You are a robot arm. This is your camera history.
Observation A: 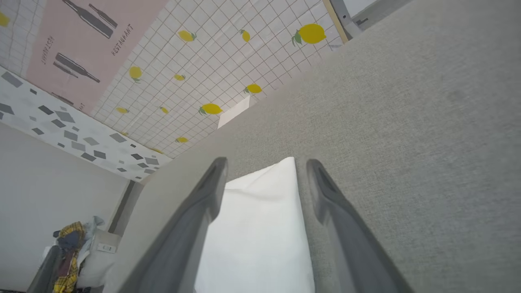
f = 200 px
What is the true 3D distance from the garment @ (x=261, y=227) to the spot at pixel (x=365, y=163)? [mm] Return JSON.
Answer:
{"result_mm": 134}
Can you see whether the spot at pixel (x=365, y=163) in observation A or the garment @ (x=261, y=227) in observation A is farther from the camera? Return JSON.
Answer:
{"result": "garment @ (x=261, y=227) in observation A"}
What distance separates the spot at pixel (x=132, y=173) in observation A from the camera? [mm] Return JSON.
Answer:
{"result_mm": 1600}
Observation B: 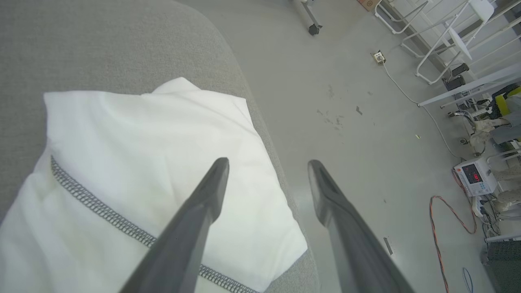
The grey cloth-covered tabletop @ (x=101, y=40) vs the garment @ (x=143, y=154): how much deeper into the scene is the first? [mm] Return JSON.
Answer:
{"result_mm": 46}
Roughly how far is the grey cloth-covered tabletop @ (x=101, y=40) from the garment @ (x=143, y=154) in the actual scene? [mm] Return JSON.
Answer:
{"result_mm": 147}
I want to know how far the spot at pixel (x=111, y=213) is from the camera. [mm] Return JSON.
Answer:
{"result_mm": 140}
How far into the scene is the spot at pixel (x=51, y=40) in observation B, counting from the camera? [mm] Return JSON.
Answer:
{"result_mm": 177}
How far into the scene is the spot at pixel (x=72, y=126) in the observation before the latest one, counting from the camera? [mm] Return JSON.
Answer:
{"result_mm": 1186}
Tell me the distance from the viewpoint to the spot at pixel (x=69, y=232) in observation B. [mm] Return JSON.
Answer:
{"result_mm": 135}
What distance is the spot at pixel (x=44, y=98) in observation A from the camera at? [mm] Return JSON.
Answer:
{"result_mm": 1018}
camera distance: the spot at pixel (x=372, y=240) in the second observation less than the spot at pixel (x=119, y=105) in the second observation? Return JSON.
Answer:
{"result": true}
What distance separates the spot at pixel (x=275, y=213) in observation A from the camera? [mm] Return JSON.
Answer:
{"result_mm": 232}
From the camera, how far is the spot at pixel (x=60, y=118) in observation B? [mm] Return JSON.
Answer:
{"result_mm": 130}
